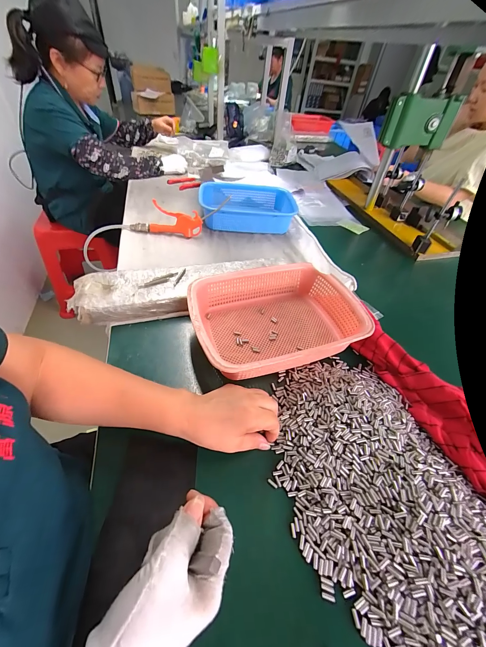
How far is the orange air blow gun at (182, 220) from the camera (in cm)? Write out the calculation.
Edge pixels: (124, 228), (230, 196)
True span ~ 30.1 cm
Span in the image = sqrt((230 - 124)**2 + (228 - 196)**2) = 111 px
Focal length ~ 260 px
Distance from the camera = focal length * true span / span in the image = 260 * 30.1 / 111 = 70.5 cm
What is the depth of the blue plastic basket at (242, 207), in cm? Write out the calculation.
Edge pixels: (199, 204), (297, 211)
True span ~ 31.0 cm
Span in the image = sqrt((297 - 199)**2 + (211 - 204)**2) = 98 px
Distance from the camera = focal length * true span / span in the image = 260 * 31.0 / 98 = 82.2 cm
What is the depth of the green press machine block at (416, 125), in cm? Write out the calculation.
Edge pixels: (384, 119), (455, 119)
True span ~ 21.0 cm
Span in the image = 455 - 384 = 71 px
Distance from the camera = focal length * true span / span in the image = 260 * 21.0 / 71 = 76.9 cm
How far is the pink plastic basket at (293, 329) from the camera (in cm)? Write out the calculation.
Edge pixels: (199, 342), (368, 309)
True span ~ 31.8 cm
Span in the image = sqrt((368 - 199)**2 + (342 - 309)**2) = 172 px
Distance from the camera = focal length * true span / span in the image = 260 * 31.8 / 172 = 48.1 cm
